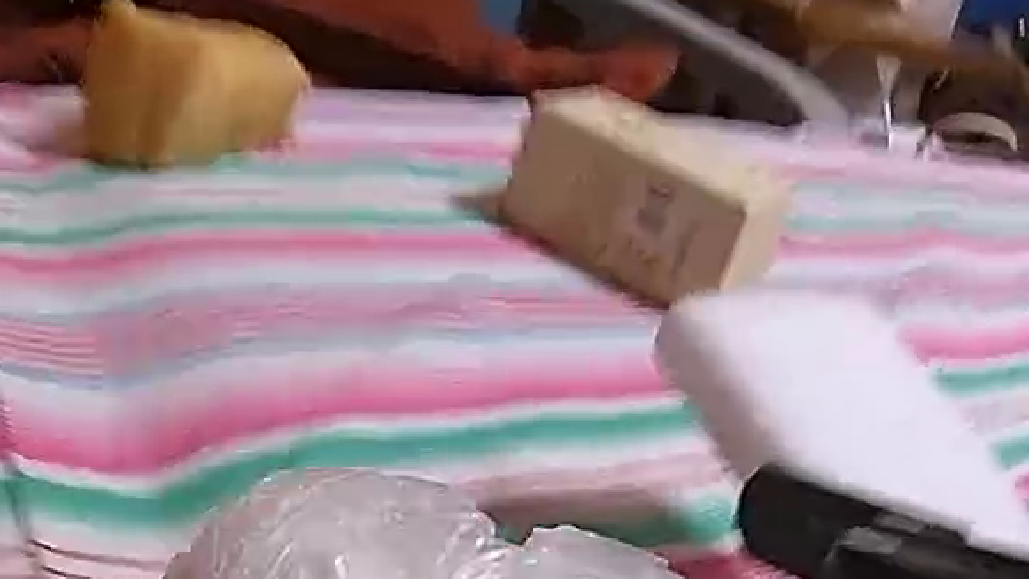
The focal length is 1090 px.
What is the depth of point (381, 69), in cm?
60.3
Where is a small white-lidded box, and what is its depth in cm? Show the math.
Location: (629, 195)
Opposite edges: (519, 144), (771, 259)
Apparent size = sqrt((771 - 519)^2 + (259 - 144)^2) = 277 px
Physical size ≈ 10.4 cm
Depth = focal length * physical size / apparent size = 1090 * 10.4 / 277 = 40.9 cm
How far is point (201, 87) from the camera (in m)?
0.371
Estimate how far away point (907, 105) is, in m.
1.378
